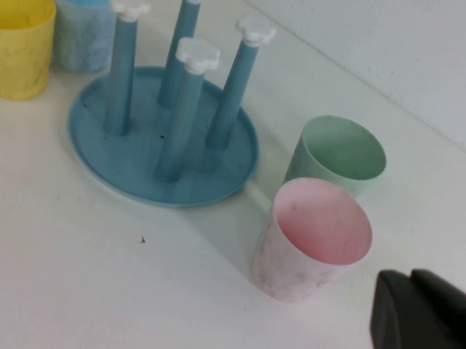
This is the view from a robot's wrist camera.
If a marble started at the green cup @ (337, 152) and rolled straight toward the left edge of the photo, would it cross the photo's centre line?
=> yes
When shrinking the frame from the right edge only, which survives the crop longest, the yellow cup @ (26, 19) or the pale pink cup @ (316, 235)?
=> the yellow cup
Does moving the pale pink cup @ (316, 235) to the image centre require increasing its x-coordinate?
=> no
From the camera's view, the space between the green cup @ (337, 152) and the yellow cup @ (26, 19) lies on which side of the green cup @ (337, 152), right or left?
=> left
